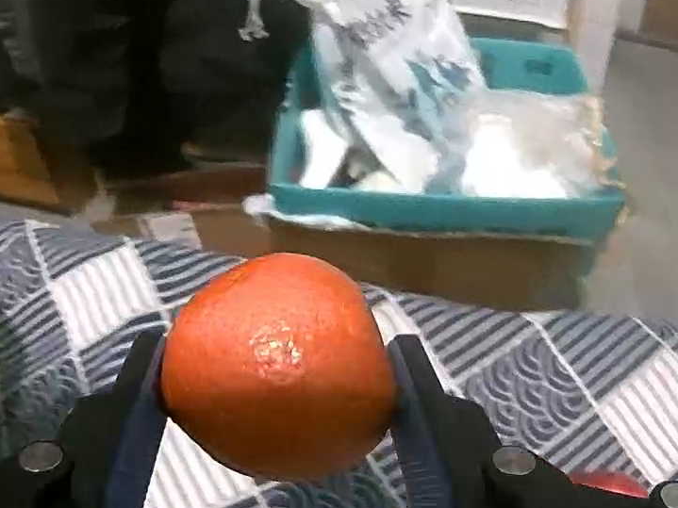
(1) Could you tell me the width of the smaller orange at x=280, y=366 in inches?
Solution: 1.7 inches.
